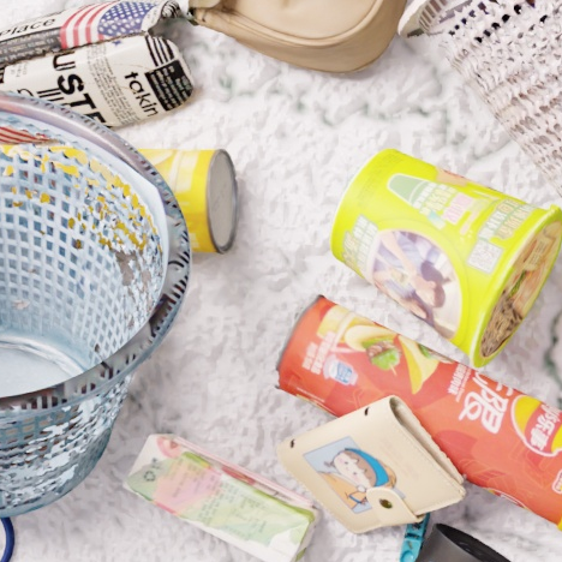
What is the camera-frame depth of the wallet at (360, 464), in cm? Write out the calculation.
Edges: (277, 447), (465, 494)
Real size across the view: about 12.4 cm
Size in the image = sqrt((465 - 277)^2 + (494 - 447)^2) = 194 px
Focal length: about 1100 px
Distance from the camera = focal length * real size / size in the image = 1100 * 12.4 / 194 = 70.3 cm
